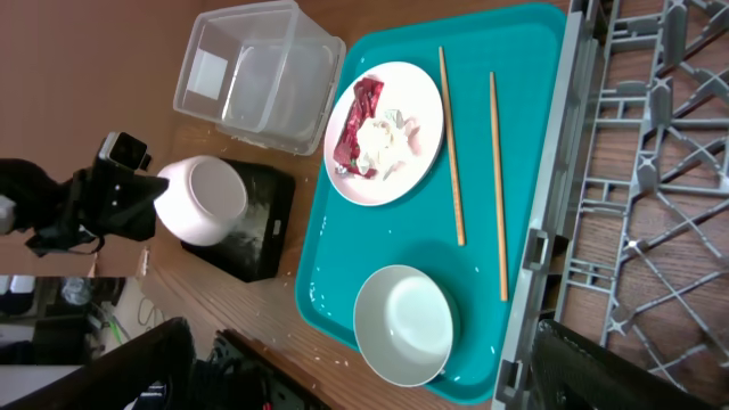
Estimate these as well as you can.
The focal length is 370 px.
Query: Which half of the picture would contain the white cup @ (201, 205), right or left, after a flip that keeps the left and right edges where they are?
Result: left
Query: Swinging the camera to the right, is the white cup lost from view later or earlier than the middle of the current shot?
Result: earlier
